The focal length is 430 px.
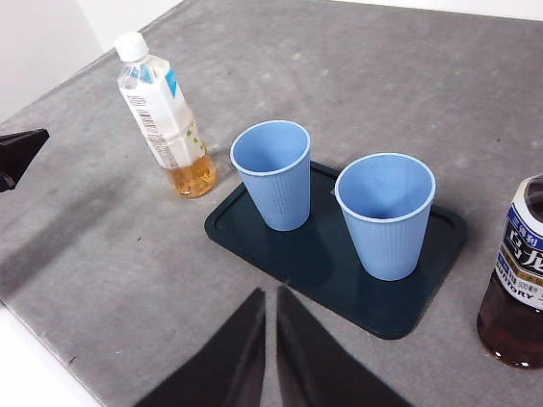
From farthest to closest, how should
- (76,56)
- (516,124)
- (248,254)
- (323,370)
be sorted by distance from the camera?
(76,56) → (516,124) → (248,254) → (323,370)

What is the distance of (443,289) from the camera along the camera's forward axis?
0.42 metres

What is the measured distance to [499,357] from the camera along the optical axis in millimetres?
362

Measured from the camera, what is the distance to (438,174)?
511 mm

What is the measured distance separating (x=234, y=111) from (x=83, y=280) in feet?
1.10

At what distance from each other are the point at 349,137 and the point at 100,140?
0.41 meters

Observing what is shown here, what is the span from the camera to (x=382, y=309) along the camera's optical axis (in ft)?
1.35

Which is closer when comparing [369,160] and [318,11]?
[369,160]

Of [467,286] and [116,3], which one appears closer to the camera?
[467,286]

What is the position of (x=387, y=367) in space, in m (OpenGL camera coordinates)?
(0.100, -0.142, -0.380)

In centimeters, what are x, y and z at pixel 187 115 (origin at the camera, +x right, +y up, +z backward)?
(-9.7, 10.1, -49.8)

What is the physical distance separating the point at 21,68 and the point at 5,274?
3.244ft

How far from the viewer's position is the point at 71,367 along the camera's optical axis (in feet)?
1.46

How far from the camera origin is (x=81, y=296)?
0.50m

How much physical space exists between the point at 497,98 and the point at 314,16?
40.1 centimetres

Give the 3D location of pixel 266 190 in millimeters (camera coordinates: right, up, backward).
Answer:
(-5, 14, -438)

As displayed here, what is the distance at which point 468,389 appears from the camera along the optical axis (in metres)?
0.36

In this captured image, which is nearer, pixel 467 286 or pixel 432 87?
pixel 467 286

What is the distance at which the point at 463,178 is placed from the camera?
49.9 cm

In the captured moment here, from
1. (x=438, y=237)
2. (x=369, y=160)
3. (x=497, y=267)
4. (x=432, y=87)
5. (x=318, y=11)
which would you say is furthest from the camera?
(x=318, y=11)

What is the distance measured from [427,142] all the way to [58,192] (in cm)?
52.4

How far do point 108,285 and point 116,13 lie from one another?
1128 mm

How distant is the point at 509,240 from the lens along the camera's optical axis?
0.28 metres
